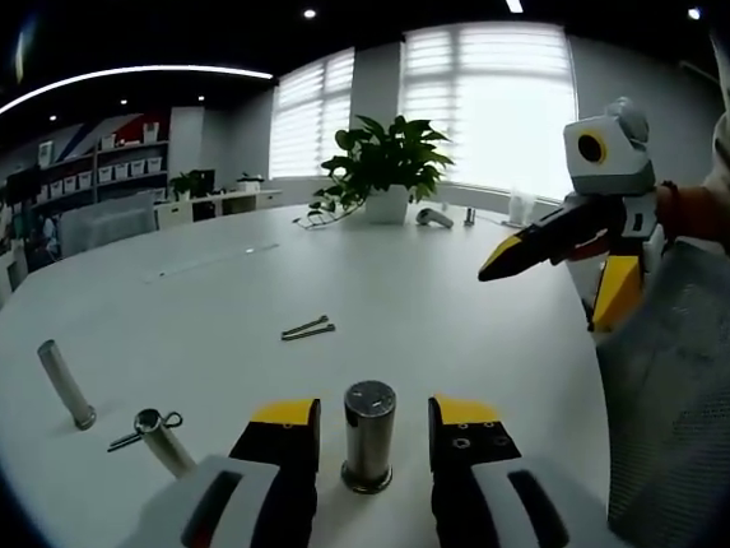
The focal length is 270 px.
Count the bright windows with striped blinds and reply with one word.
Two

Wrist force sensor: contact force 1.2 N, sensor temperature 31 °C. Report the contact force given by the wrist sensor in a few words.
1.2 N

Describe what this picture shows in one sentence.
A gripper is positioned around a metal pin on a white table, with more pins, a potted plant and another black, white and yellow gripper device in an office-like room.

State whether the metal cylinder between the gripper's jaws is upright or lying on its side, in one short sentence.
The metal cylinder is upright.

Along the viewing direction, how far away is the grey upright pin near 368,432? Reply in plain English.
0.3 ft, roughly.

